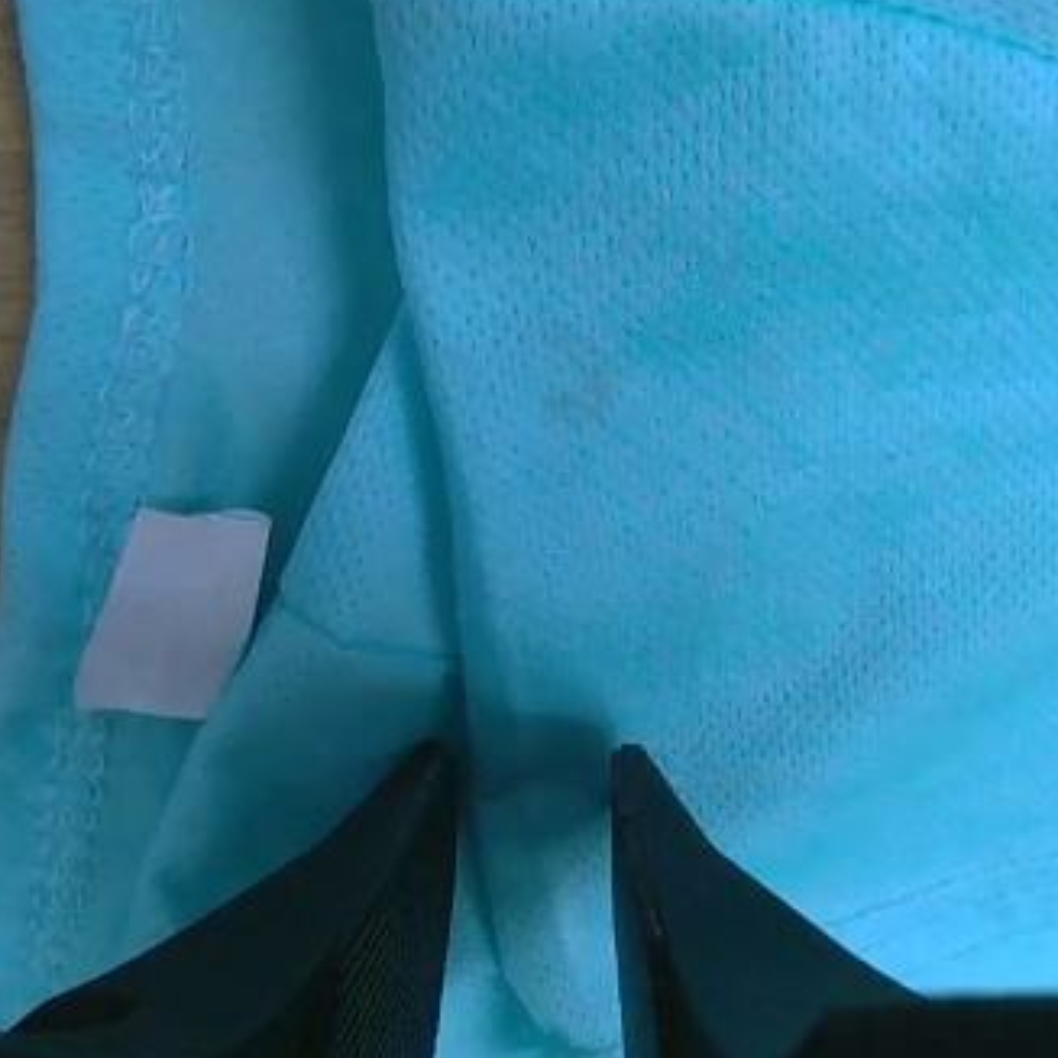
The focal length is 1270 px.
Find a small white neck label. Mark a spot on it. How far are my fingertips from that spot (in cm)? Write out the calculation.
Where the fingertips would meet: pixel (523, 774), depth ≈ 14.9 cm
Small white neck label: pixel (176, 609), depth ≈ 12.6 cm
Forward = object depth - fingertip depth = 12.6 - 14.9 = -2.3 cm
Right of the fingertips ≈ -3.4 cm
Down from the fingertips ≈ -1.9 cm
Total distance = √(forward² + right² + down²) = √((-2.3)² + (-3.4)² + (-1.9)²) = 4.5 cm
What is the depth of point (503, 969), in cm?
15.6
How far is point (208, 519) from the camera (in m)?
0.122
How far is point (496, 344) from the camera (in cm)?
11.8
